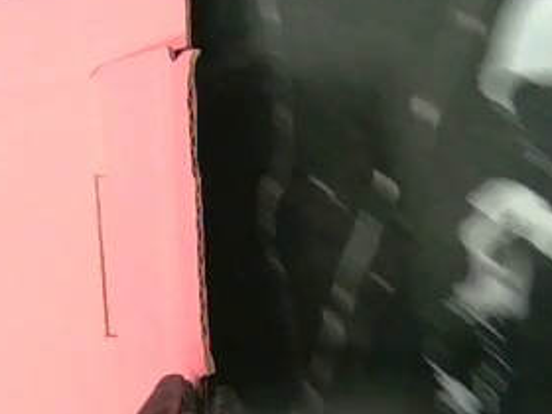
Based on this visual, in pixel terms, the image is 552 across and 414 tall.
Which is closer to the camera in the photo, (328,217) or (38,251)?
(328,217)

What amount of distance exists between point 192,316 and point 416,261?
40mm

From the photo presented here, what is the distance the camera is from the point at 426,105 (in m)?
0.147

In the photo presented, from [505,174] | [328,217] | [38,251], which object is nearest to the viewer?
[505,174]

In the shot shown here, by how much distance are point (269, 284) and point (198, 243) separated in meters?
0.026

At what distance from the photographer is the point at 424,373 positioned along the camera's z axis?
0.151 metres

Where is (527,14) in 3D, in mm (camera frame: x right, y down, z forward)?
(38, -29, 136)

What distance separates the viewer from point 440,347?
0.148m

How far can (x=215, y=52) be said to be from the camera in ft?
0.567

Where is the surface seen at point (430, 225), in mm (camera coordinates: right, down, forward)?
(26, 4, 148)

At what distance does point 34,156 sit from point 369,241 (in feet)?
0.266

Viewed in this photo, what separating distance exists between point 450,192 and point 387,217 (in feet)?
0.042

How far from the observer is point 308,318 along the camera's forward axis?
0.540 feet

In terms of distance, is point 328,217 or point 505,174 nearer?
point 505,174

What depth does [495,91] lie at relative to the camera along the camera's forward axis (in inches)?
5.50

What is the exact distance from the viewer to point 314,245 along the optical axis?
16.2 cm

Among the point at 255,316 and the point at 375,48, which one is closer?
the point at 375,48

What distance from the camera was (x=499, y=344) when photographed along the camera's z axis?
0.142m

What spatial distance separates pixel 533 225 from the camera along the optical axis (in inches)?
5.40

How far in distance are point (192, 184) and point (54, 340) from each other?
2.50 inches

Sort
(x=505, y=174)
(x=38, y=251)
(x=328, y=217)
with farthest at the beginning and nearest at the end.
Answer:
(x=38, y=251), (x=328, y=217), (x=505, y=174)

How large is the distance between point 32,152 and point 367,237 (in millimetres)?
81

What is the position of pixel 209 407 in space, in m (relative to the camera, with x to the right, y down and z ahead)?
(-0.010, 0.031, 0.127)
